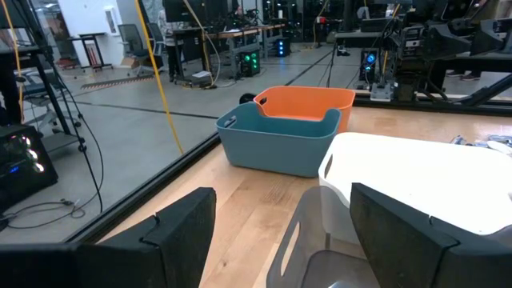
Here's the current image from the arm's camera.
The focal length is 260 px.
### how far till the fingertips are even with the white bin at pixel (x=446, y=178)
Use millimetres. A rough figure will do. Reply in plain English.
Projected onto the approach axis, the distance from the fingertips to the white bin at pixel (x=446, y=178) comes to 207 mm.

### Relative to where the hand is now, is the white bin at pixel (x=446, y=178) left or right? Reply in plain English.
The white bin at pixel (x=446, y=178) lies to the gripper's right.

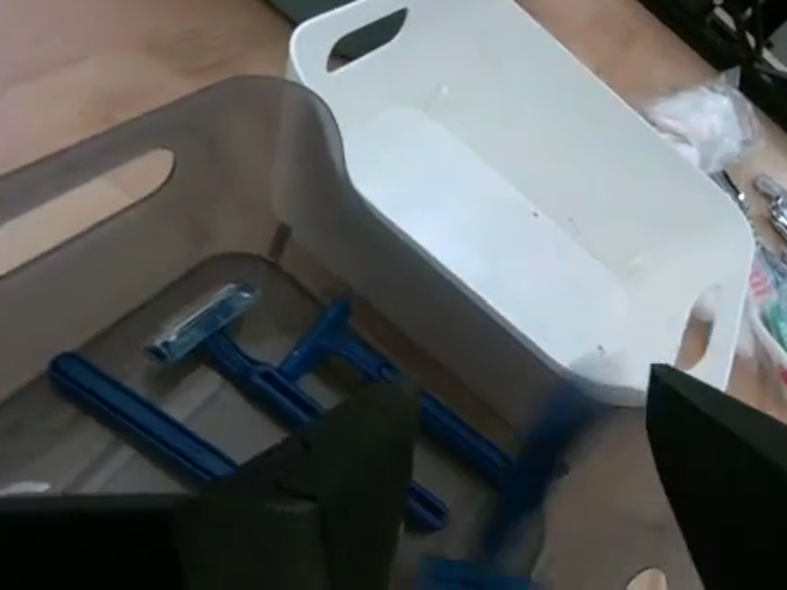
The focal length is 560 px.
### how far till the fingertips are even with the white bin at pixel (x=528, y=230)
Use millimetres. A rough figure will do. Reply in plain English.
Projected onto the approach axis, the distance from the fingertips to the white bin at pixel (x=528, y=230) comes to 205 mm.

